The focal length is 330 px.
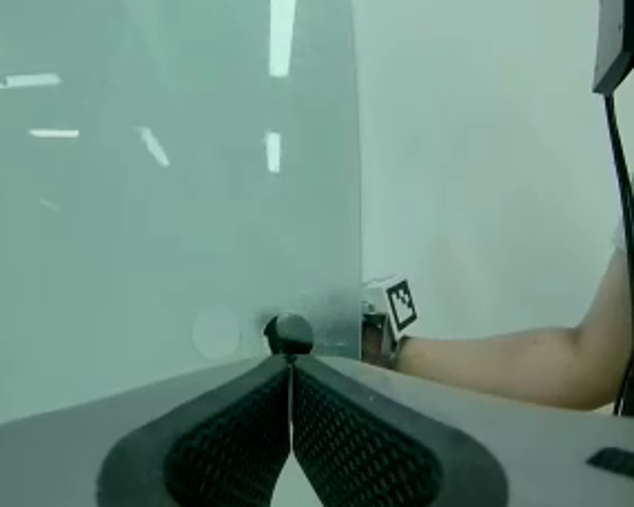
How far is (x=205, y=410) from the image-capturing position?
8.1cm

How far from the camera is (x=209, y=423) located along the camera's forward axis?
0.079 m

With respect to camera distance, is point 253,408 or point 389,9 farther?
point 389,9

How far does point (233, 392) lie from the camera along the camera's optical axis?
9.3 centimetres

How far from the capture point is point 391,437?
0.252ft

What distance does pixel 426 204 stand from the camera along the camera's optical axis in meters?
0.523

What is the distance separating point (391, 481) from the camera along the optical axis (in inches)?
3.00

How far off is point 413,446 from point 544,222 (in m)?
0.573

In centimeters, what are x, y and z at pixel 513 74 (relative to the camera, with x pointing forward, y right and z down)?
(53.7, 38.4, -32.8)

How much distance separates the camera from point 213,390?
9.2 centimetres

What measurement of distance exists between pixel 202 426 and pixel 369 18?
0.716 m

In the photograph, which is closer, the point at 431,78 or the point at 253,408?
the point at 253,408

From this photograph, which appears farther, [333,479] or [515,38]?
[515,38]

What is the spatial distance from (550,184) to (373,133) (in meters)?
0.324

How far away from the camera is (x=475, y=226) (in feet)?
1.692

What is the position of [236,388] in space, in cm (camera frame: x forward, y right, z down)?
(9.5, -2.3, 4.0)

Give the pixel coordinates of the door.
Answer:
(89, 120)

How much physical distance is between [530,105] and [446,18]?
24.3 centimetres
